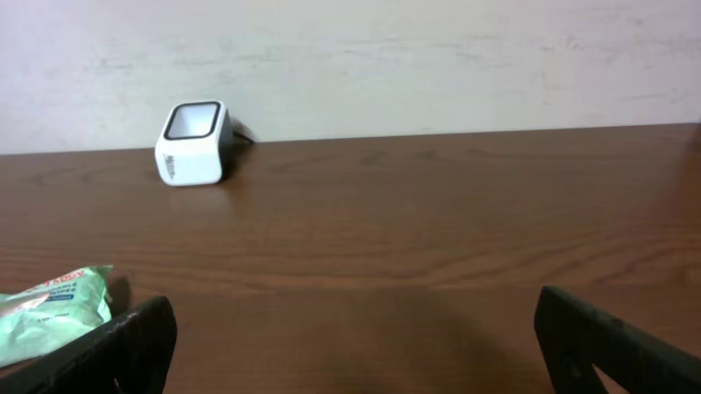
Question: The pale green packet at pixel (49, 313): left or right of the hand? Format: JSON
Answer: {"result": "left"}

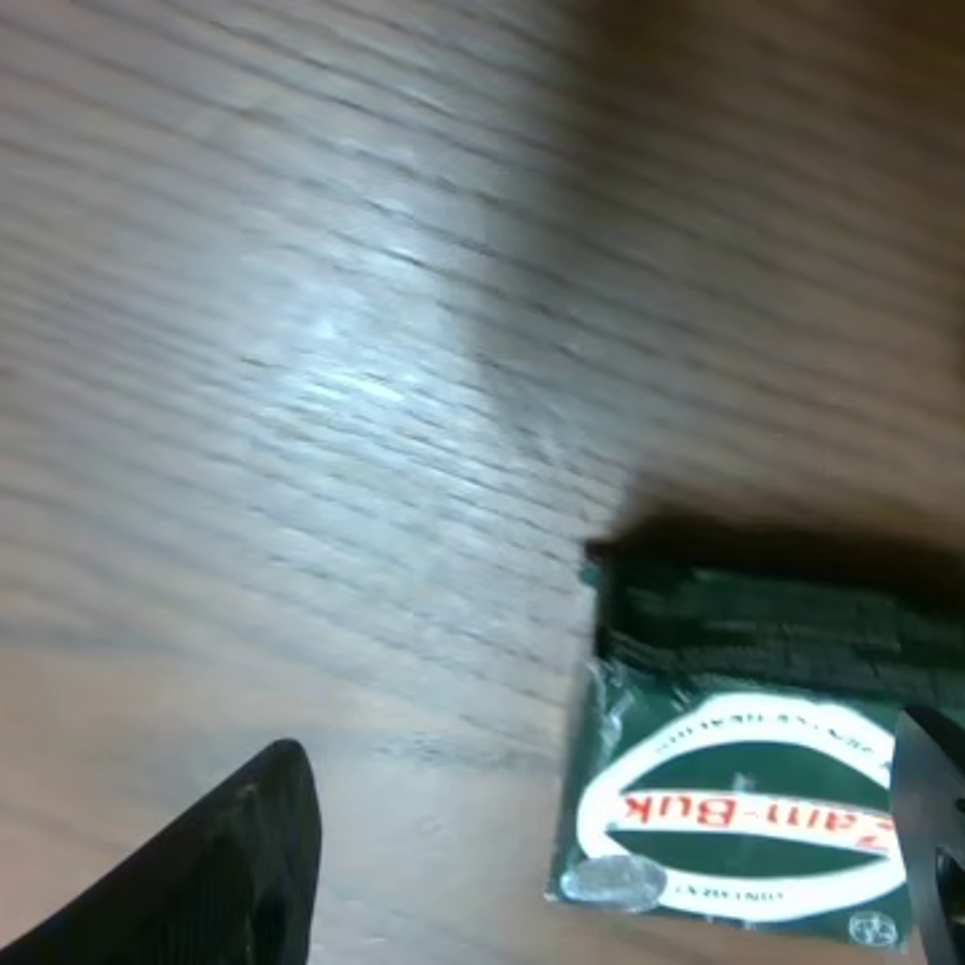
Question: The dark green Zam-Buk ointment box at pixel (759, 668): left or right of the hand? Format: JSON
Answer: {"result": "right"}

